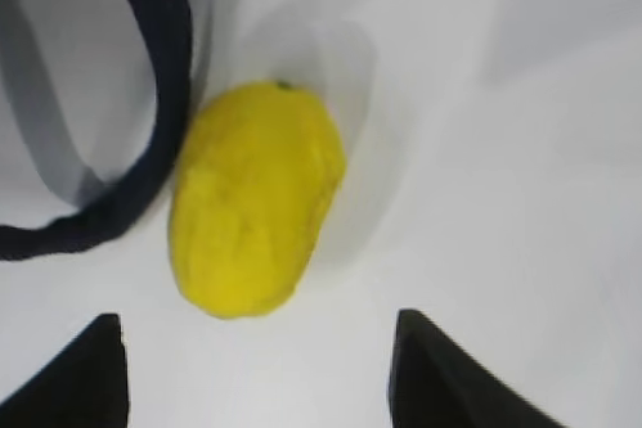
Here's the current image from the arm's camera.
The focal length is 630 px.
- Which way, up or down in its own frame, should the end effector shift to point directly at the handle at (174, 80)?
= up
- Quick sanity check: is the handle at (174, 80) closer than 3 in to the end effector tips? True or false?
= false
